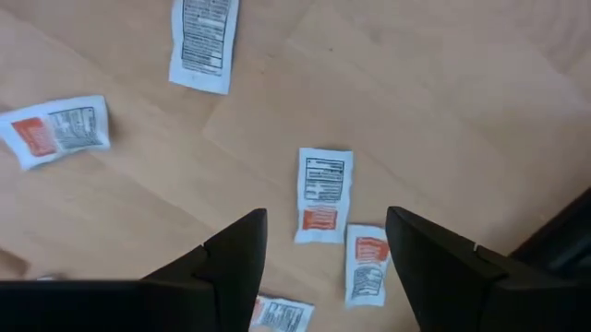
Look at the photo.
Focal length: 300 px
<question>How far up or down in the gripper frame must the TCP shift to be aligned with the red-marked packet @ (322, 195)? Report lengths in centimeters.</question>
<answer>It's 2.2 cm down.</answer>
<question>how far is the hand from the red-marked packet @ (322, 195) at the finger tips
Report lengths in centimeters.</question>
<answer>Looks like 6.8 cm.</answer>
